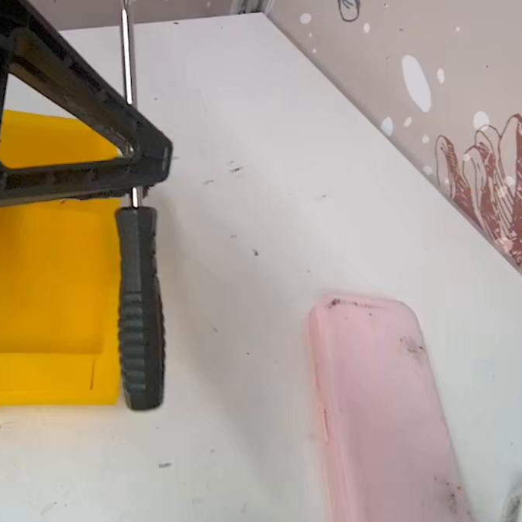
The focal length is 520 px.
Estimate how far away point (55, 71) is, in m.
0.167
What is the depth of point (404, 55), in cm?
61.3
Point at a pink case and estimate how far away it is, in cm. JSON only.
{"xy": [395, 490], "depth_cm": 32.5}
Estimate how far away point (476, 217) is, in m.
0.602
